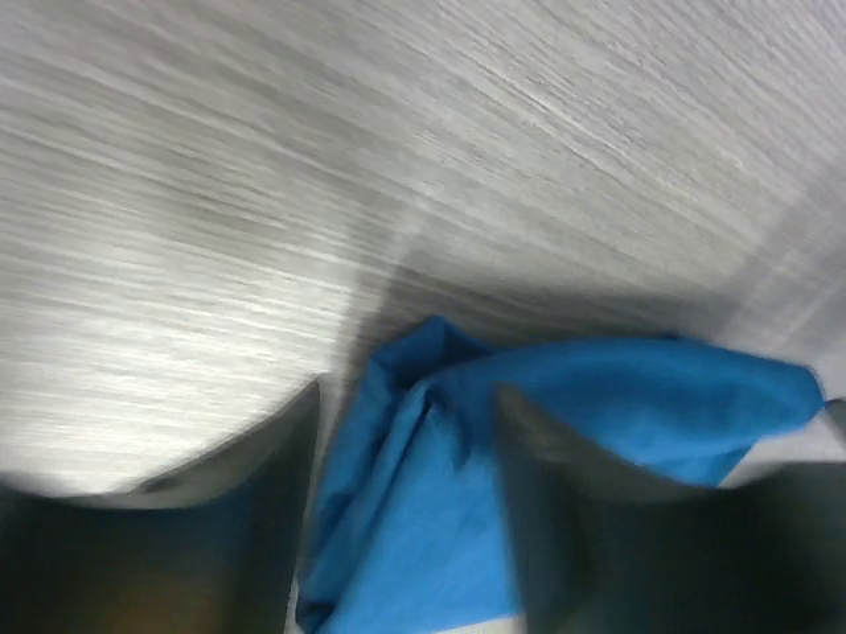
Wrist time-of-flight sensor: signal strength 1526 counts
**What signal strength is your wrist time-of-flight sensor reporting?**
1526 counts

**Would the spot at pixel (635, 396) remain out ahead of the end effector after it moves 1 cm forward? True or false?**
True

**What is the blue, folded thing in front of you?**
It looks like a piece of blue cloth.

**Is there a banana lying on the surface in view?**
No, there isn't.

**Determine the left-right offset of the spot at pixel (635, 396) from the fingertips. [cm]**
8.6 cm right

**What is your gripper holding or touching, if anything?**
It seems to be at the blue fabric, but I can't tell for sure whether it is gripping it.

